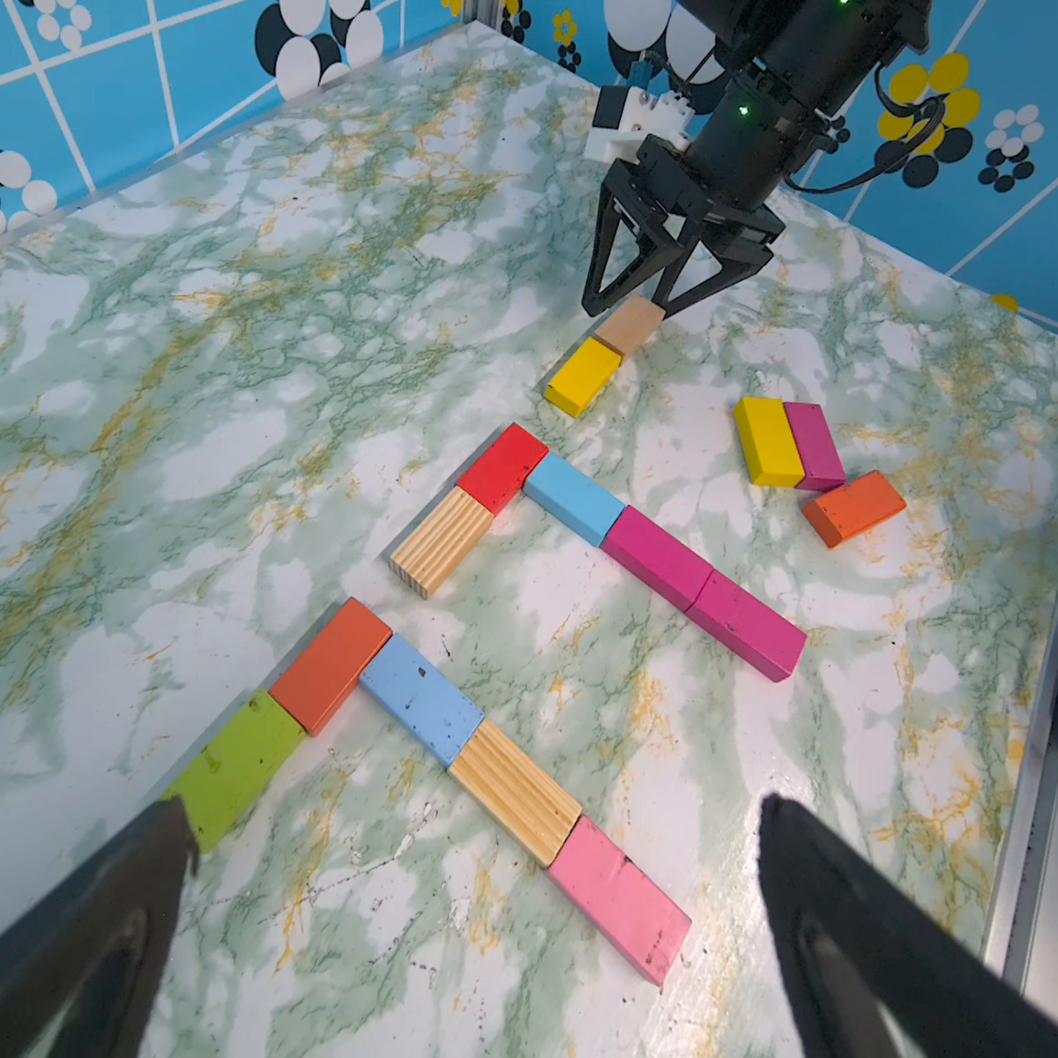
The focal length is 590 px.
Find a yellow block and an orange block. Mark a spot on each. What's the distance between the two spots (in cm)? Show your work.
Yellow block: at (765, 431), depth ~ 40.6 cm
Orange block: at (860, 504), depth ~ 38.6 cm
Difference across the image ~ 6.9 cm
Depth difference = 40.6 - 38.6 = 2.0 cm
Distance = sqrt(difference across the image**2 + depth difference**2) = sqrt(6.9**2 + 2.0**2) = 7.2 cm
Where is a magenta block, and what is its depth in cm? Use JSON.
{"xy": [654, 556], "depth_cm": 34.9}
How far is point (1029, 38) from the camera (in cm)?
47.6
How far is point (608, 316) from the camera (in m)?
0.468
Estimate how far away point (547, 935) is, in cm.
26.5
